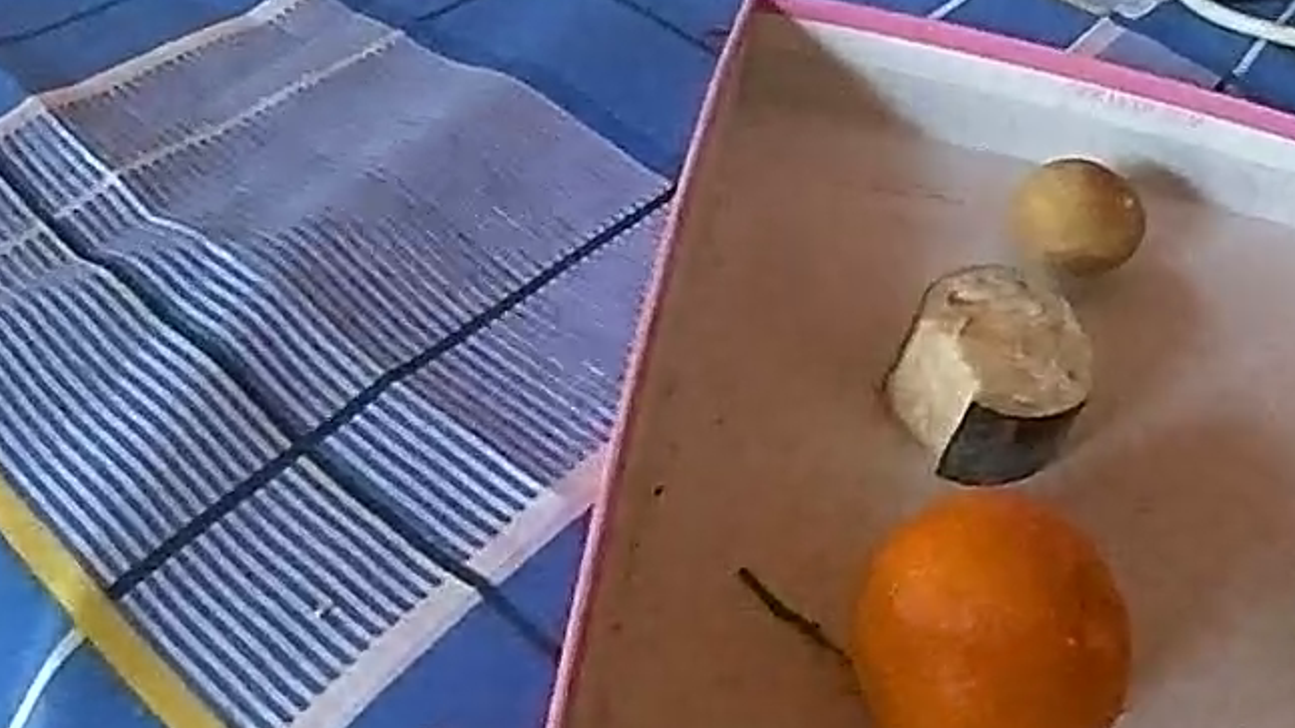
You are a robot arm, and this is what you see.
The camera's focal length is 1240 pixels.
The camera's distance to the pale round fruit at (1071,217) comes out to 9.7 in.
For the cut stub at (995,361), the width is 1.2 in.
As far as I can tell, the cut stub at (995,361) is 8.1 in from the camera.
